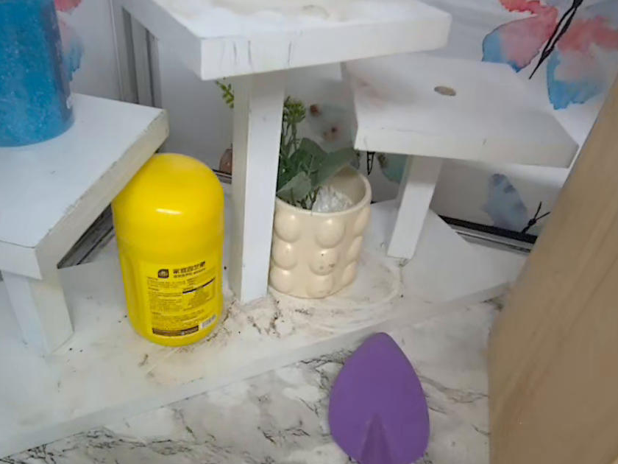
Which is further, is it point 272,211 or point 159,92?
point 159,92

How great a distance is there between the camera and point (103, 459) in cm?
29.7

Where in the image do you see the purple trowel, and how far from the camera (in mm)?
(379, 416), 343 mm

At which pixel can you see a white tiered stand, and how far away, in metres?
(277, 20), 0.242 metres

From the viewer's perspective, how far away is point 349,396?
1.146 feet

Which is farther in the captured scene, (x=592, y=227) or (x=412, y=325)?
(x=412, y=325)

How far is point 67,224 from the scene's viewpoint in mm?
226

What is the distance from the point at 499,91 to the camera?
1.372 ft

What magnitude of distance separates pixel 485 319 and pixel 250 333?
8.50 inches

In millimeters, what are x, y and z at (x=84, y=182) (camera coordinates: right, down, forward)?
(-114, -22, 246)

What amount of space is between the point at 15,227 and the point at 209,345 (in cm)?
18.2

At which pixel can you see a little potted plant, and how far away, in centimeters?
[319,242], 38.3 centimeters

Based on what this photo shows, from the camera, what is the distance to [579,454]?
0.23 metres

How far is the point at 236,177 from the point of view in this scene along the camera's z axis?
13.98 inches

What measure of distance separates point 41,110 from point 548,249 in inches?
12.84

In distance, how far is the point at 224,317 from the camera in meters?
0.39

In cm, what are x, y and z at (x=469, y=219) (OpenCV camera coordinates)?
(18.7, -0.9, 60.5)

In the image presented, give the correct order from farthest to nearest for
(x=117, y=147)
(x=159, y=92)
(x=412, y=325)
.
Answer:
(x=159, y=92)
(x=412, y=325)
(x=117, y=147)

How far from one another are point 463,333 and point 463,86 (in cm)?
19.0

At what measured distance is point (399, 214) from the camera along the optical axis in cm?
45.6

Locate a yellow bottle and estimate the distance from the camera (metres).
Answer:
[169,248], 0.304 metres
